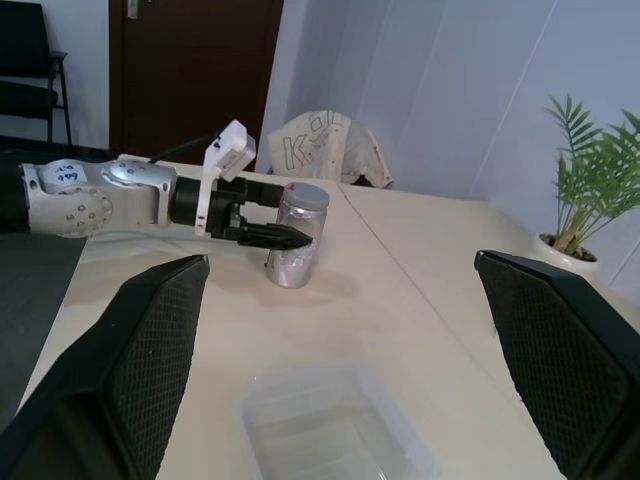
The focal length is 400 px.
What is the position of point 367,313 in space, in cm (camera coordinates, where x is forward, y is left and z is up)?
(44.3, -5.9, -8.1)

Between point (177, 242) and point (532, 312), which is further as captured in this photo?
point (177, 242)

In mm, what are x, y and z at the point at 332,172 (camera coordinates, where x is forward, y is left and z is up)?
(1346, -60, 234)

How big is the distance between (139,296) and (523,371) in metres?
0.078

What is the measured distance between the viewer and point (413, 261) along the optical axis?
57.4 cm

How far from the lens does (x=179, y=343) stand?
0.081 m

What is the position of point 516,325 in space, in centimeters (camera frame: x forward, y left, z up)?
(8.5, -4.3, -1.8)

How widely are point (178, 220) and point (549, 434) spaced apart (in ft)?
1.202

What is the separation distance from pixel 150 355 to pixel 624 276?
83.2 cm

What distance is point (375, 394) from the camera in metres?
0.333

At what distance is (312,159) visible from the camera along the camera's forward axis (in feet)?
4.857

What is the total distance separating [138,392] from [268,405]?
0.267 meters

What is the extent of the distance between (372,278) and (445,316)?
0.099 metres

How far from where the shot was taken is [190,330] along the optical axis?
0.292 feet

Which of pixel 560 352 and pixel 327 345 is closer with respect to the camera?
pixel 560 352

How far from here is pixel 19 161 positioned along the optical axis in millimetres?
323

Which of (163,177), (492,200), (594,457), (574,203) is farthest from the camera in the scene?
(492,200)

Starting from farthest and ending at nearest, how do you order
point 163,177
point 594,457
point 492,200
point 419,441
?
point 492,200
point 163,177
point 419,441
point 594,457

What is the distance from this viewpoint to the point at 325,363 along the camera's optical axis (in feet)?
1.202

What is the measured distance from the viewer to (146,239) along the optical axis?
0.461m

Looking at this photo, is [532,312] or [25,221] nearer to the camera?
[532,312]

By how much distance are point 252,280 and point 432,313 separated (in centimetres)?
21.8

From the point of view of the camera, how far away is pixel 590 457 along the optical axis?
63mm
